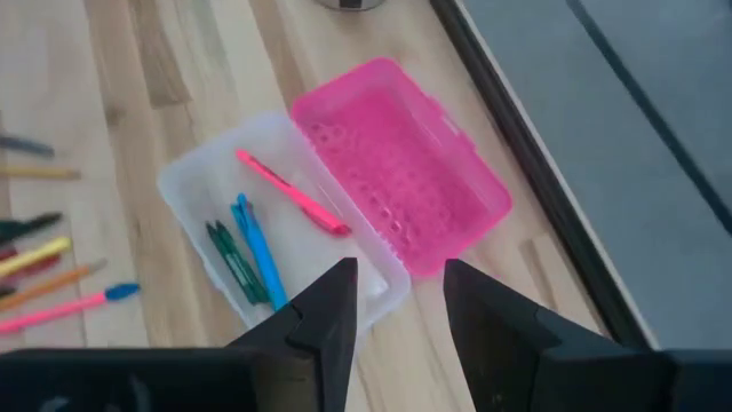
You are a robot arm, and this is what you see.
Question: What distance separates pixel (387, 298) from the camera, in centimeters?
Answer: 34.1 cm.

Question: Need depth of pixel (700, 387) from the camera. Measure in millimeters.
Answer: 36 mm.

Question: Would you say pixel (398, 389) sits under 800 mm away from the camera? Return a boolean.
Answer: True

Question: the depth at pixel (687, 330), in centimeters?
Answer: 133.2 cm.

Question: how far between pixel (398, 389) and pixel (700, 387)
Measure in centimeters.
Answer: 31.8 cm.

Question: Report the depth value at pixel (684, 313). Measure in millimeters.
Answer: 1356 mm.

